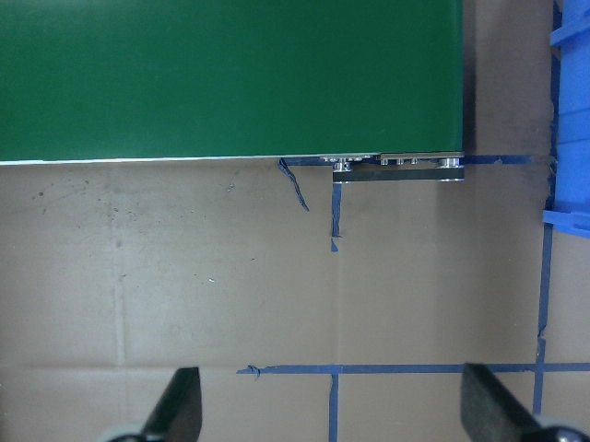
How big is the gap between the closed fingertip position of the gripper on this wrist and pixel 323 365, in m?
0.350

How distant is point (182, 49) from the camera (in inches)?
15.54

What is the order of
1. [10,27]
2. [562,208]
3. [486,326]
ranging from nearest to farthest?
[10,27]
[562,208]
[486,326]

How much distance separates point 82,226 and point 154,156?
147 millimetres

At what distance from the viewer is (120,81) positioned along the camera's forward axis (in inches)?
15.63

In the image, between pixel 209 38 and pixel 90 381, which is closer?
pixel 209 38

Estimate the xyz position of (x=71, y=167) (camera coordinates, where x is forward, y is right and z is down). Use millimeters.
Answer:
(472, -249, -60)

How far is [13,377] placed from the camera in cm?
49.6

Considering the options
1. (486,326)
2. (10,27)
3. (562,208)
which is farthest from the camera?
(486,326)

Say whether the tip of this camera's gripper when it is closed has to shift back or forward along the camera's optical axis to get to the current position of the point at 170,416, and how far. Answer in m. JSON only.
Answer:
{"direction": "back", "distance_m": 0.046}

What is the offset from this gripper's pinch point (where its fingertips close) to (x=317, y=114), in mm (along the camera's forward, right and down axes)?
(239, 7, -157)

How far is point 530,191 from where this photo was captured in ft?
1.549

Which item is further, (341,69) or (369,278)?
(369,278)

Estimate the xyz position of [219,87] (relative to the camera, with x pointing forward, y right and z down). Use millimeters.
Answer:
(397, -71, -124)

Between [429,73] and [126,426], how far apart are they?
0.508m

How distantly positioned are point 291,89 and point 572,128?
0.957 feet

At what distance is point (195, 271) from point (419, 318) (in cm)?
25.9

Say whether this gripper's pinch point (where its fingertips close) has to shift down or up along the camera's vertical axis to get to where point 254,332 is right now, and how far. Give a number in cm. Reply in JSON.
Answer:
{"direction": "down", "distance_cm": 7.0}

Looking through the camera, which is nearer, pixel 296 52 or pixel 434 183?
pixel 296 52

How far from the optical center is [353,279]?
1.584ft

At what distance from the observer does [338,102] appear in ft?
1.306

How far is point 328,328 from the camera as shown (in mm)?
488

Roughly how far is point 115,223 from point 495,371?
464 mm

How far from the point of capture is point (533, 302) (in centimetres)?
48.4

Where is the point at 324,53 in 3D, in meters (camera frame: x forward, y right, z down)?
(0.395, 0.026, -0.154)

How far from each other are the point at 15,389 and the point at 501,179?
60.6cm

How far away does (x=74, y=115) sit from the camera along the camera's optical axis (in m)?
0.399
